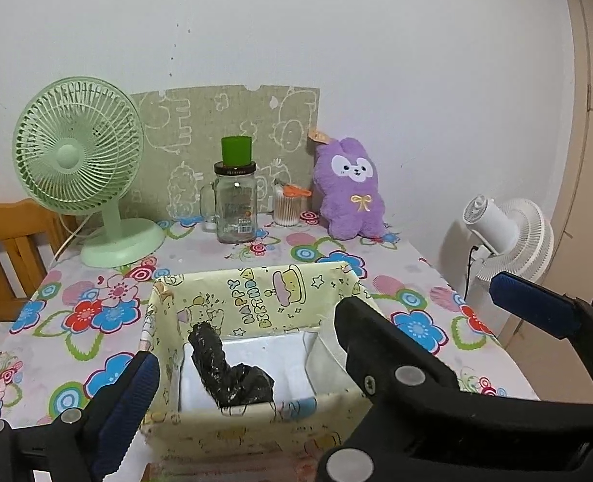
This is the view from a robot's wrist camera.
The picture puts point (104, 347) at a depth of 287 mm.
Along the optical axis, point (437, 122) is offset behind point (324, 447) by 468 mm.
Of point (61, 210) and point (512, 328), nearest the camera position is point (61, 210).
As far as I can tell, point (319, 174) is 591 mm from the camera.
